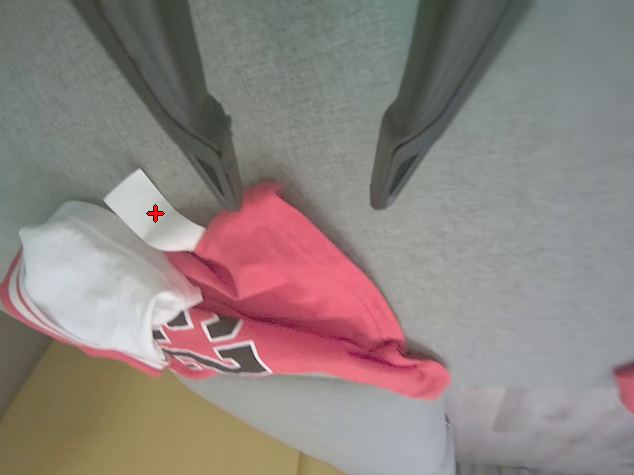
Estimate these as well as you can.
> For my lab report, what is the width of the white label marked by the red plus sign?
Approximately 2.5 cm.
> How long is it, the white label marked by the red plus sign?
Maybe 5.2 cm.
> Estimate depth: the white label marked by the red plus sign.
It's 19.0 cm away.
